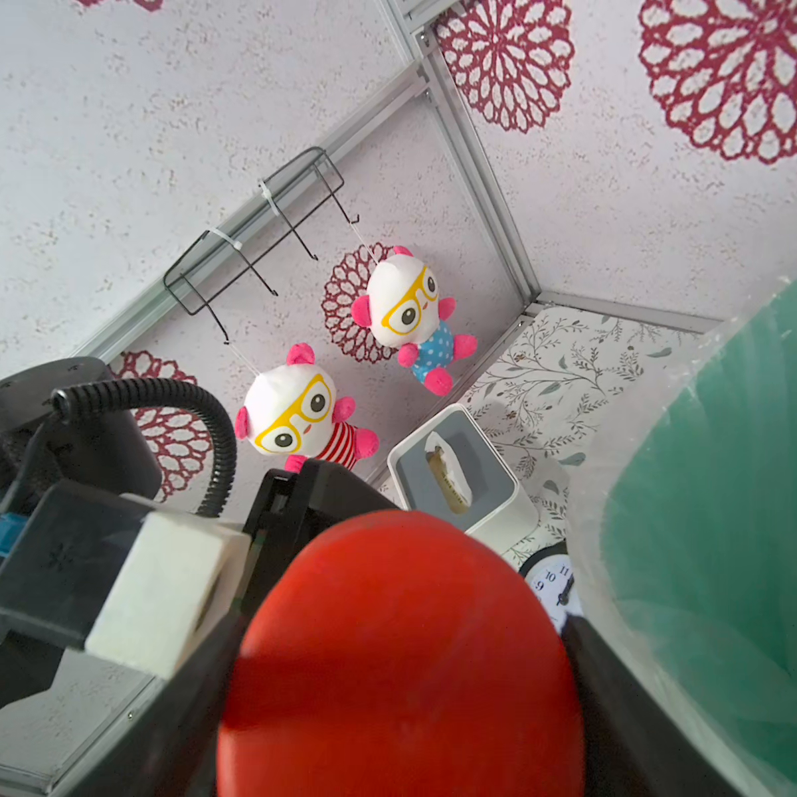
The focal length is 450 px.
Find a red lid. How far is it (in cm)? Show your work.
Position in the image: (402, 687)
Edge pixels: (240, 653), (565, 653)
Apparent span = 565 - 240 = 325 px
Physical span ≈ 6.0 cm
Depth = focal length × physical span / apparent span = 450 × 6.0 / 325 = 8.3 cm
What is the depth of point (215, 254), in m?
0.530
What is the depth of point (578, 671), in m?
0.084
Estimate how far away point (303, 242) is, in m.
0.601
